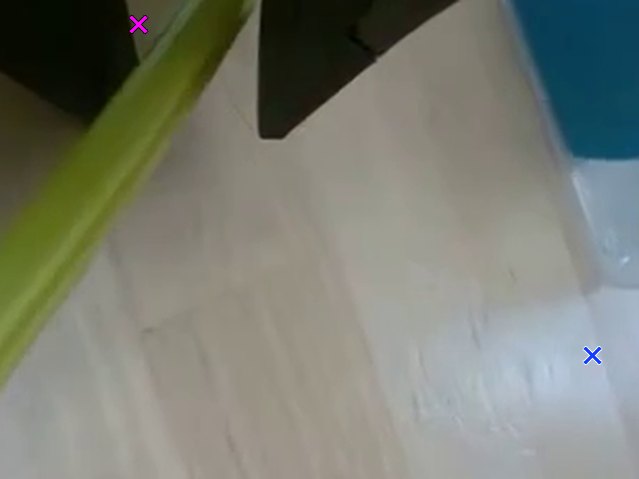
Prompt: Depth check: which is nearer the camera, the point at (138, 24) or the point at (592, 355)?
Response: the point at (138, 24)

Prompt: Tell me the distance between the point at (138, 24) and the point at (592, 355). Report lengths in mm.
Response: 134 mm

